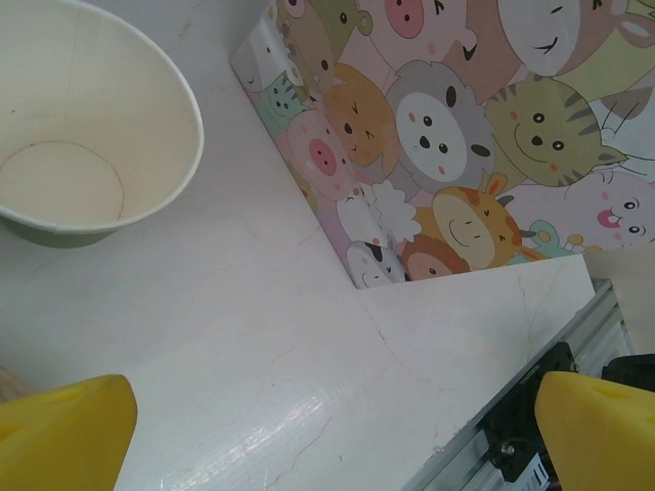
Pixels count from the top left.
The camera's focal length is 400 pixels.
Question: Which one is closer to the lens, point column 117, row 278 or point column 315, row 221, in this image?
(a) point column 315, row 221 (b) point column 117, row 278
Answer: (b)

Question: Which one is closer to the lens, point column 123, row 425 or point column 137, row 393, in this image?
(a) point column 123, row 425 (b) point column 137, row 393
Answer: (a)

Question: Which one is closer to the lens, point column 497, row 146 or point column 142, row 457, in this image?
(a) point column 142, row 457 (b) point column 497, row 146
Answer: (b)

